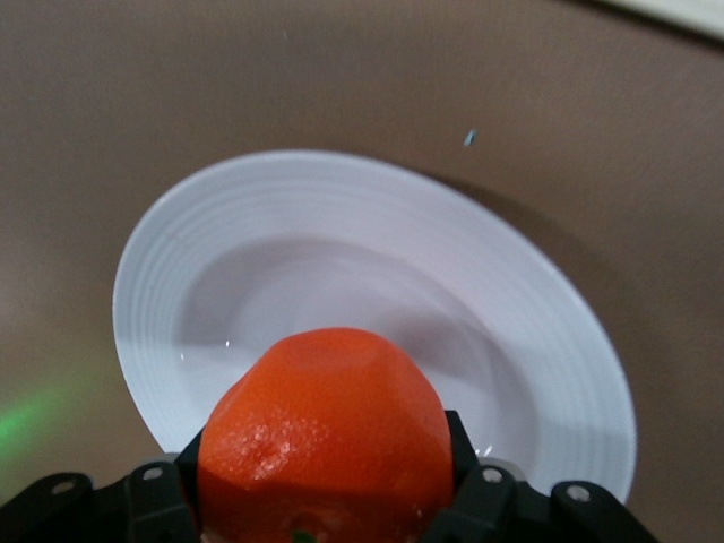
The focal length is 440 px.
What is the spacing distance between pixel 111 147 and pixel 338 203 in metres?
0.128

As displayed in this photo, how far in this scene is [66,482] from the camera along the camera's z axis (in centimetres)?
10.3

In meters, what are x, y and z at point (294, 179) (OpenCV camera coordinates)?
(-0.024, -0.033, 0.148)

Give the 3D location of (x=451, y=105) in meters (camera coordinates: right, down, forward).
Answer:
(0.029, -0.057, 0.145)

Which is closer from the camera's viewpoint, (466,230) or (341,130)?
(466,230)

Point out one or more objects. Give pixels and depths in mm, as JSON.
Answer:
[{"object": "round pale lavender-white plate", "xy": [338, 215], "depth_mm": 151}, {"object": "small bright red-orange orange", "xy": [327, 436], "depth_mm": 110}]

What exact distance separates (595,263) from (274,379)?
0.371ft

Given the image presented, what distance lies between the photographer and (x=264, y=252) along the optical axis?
174 millimetres

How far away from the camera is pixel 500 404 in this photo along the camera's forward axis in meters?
0.171

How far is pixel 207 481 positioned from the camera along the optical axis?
110mm

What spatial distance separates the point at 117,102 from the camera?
191mm

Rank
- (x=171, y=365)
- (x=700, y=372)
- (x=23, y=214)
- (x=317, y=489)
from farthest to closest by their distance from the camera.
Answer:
(x=23, y=214)
(x=171, y=365)
(x=700, y=372)
(x=317, y=489)

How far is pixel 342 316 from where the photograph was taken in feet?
0.603

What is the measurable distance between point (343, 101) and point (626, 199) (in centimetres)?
10.1

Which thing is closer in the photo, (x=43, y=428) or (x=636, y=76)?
(x=636, y=76)

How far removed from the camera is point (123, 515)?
102 mm

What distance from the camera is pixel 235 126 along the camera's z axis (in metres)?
0.177

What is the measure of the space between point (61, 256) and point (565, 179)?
26.0cm
